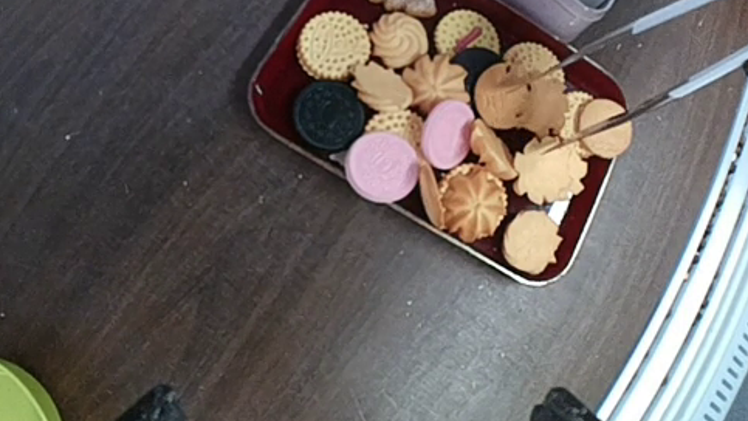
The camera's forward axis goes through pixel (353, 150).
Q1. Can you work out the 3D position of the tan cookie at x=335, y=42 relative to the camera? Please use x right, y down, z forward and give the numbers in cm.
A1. (-1.2, -7.1, 33.6)

